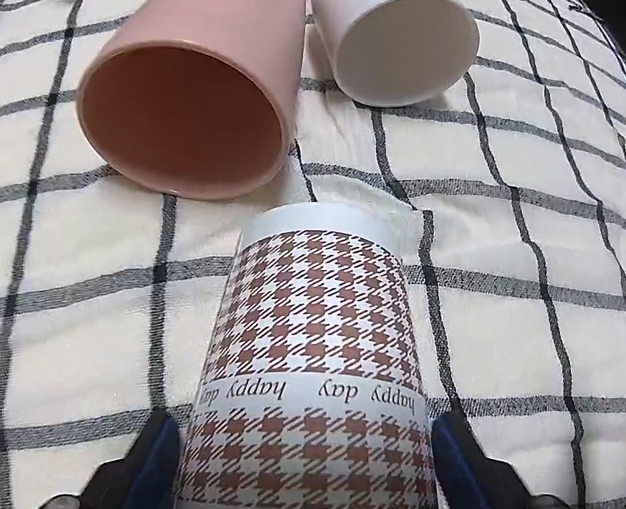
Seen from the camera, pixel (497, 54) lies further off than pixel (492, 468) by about seven inches.
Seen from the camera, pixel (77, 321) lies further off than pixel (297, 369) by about two inches.
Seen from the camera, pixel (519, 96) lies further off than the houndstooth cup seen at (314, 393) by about six inches.
